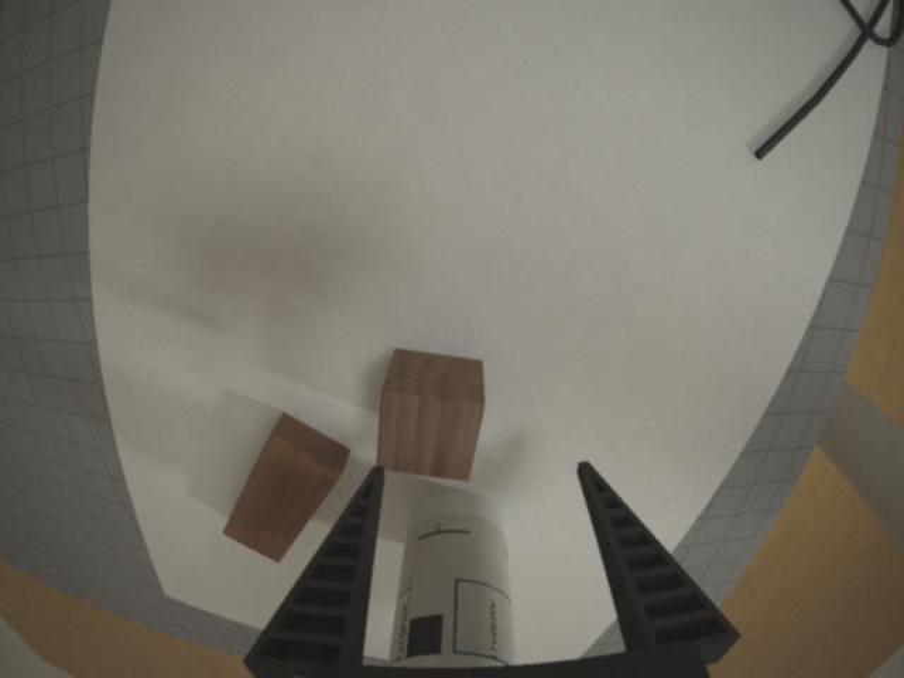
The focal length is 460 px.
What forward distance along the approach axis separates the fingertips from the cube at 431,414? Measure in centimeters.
1.1 cm
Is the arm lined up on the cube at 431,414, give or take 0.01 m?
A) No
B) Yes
A
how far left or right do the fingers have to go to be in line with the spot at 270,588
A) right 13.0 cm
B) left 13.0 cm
B
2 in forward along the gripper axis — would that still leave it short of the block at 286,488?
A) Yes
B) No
B
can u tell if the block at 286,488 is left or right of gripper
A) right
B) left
B
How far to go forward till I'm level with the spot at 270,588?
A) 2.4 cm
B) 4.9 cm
B
